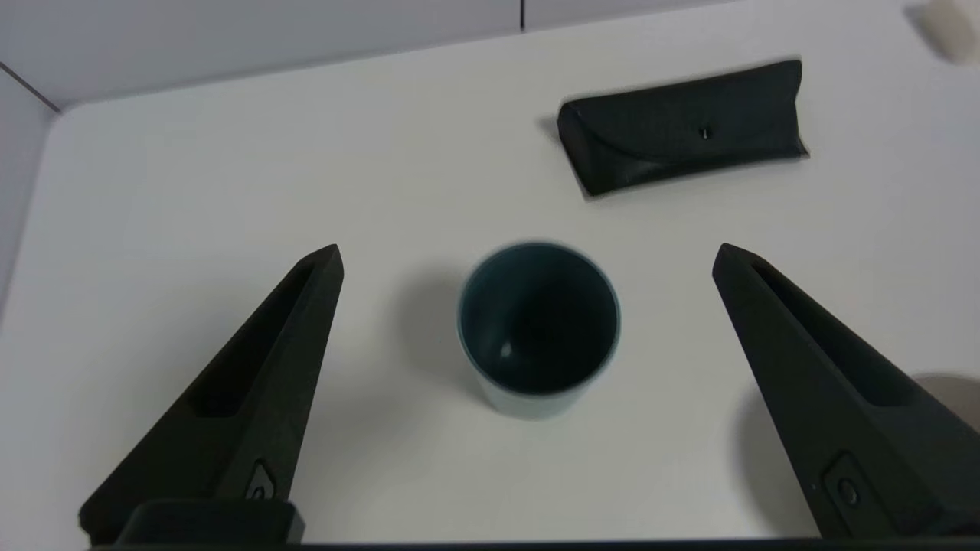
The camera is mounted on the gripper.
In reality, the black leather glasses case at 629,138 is 0.063 m wide.
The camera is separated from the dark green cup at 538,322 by 0.307 m.
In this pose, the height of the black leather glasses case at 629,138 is 0.040 m.
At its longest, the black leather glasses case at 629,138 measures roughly 0.163 m.
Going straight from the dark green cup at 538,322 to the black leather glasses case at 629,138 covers 0.143 m.
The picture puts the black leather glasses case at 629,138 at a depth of 0.338 m.
